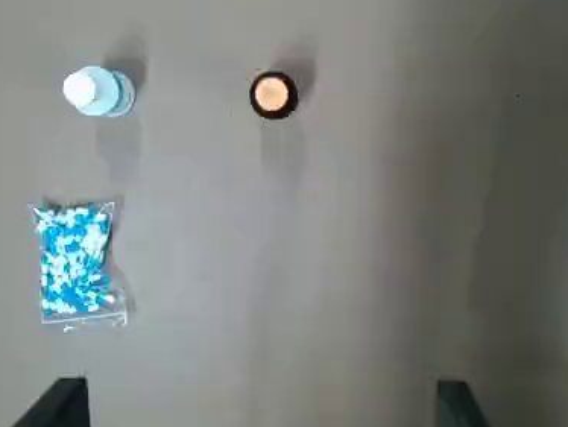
Q: dist the surface at [287, 2] to the surface at [339, 373]? Tell me briefly.
A: The actual distance between the surface at [287, 2] and the surface at [339, 373] is close to 40.0cm.
Q: What's the 3D distance the surface at [123, 151] to the surface at [301, 37]? Tell me briefly.
A: The real-world distance between the surface at [123, 151] and the surface at [301, 37] is approximately 22.1cm.
Q: Estimate the true distance between the surface at [233, 6] and the surface at [146, 93]. Tell me briefly.
A: Straight-line distance, the surface at [233, 6] to the surface at [146, 93]: 12.7cm.
Q: Find the distance between the surface at [94, 424] and the camera. Tell me briefly.
A: Relative to the camera, the surface at [94, 424] sits at a depth of 67.1cm.
Q: Are the camera and the surface at [339, 373] separated by more than 100cm?
A: No.
